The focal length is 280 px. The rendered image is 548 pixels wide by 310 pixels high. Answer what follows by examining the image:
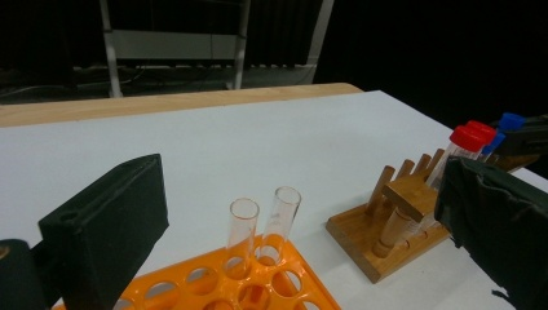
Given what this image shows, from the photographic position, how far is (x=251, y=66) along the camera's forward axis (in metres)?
2.46

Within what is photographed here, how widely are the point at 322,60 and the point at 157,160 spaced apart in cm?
165.9

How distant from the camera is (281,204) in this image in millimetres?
154

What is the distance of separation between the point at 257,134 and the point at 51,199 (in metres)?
0.24

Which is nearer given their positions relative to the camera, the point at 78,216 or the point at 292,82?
the point at 78,216

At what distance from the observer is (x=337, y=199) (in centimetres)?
31.9

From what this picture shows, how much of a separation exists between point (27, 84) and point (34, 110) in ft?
5.52

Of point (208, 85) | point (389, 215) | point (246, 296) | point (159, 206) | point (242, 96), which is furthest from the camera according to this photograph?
point (208, 85)

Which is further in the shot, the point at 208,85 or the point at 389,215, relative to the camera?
the point at 208,85

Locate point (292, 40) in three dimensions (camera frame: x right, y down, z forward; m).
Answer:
(0.167, -1.037, 2.523)

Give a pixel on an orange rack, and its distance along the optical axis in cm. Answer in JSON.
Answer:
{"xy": [246, 284], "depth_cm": 16.5}

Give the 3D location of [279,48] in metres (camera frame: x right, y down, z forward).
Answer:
(0.050, -0.959, 2.503)

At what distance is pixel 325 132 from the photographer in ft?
1.46

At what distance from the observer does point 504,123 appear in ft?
0.82

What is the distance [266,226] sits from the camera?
0.17m

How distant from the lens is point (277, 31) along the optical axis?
7.870ft

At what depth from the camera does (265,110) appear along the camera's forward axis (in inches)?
18.43

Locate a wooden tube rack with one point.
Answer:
(380, 233)
